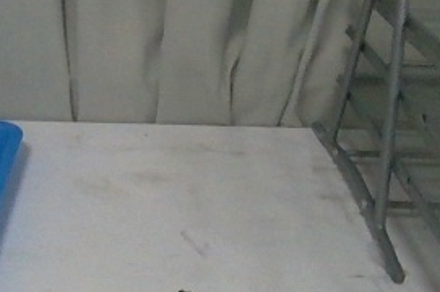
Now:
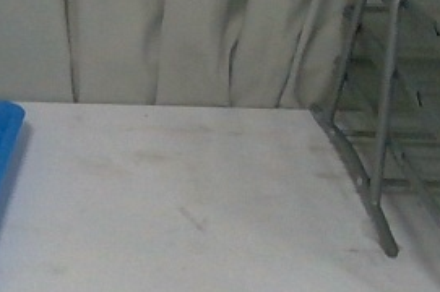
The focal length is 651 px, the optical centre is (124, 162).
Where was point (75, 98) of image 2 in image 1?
[74, 117]
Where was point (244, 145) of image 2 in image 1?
[246, 165]
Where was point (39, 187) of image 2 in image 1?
[37, 210]
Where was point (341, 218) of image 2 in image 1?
[346, 242]
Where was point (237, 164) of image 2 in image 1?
[239, 186]
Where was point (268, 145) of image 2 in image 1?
[270, 165]
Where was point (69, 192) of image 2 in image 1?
[67, 215]
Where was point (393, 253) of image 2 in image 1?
[399, 279]
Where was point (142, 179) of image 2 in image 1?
[142, 201]
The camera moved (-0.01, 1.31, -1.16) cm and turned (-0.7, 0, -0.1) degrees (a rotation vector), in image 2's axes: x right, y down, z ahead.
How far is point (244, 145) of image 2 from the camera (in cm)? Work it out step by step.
Same point in image 1: (246, 165)
Lens distortion: small
Without the rotation = (246, 165) rotated by (0.7, 0, 0.1) degrees = (246, 157)
Parallax in y = 157 - 145 = 12 px
Pixels from centre = 157 - 162 = -5 px
Depth = (focal length * move down - pixels from centre * move ahead) / parallax = (651 * 1.31 - (-5) * (-1.16)) / 12 = (852.81 - 5.8) / 12 = 847.01 / 12 = 70.6 cm
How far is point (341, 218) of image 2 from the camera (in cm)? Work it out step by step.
Same point in image 1: (346, 242)
Lens distortion: small
Without the rotation = (346, 242) rotated by (0.7, 0, 0.1) degrees = (346, 234)
Parallax in y = 234 - 218 = 16 px
Pixels from centre = 234 - 162 = 72 px
Depth = (focal length * move down - pixels from centre * move ahead) / parallax = (651 * 1.31 - 72 * (-1.16)) / 16 = (852.81 - (-83.52)) / 16 = 936.33 / 16 = 58.5 cm
